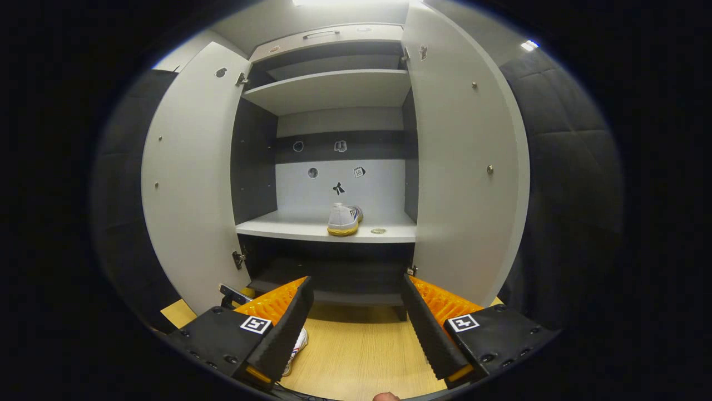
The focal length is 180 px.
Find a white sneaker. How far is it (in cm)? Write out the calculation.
Location: (347, 215)
Edge pixels: (329, 217), (358, 223)
Size in the image = √((358 − 329)² + (223 − 217)²) = 30 px
Actual size ≈ 6.3 cm
Depth = focal length × actual size ÷ size in the image = 180 × 6.3 ÷ 30 = 37.8 cm
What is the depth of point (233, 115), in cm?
33.4
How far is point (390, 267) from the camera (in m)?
0.574
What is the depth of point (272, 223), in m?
0.472
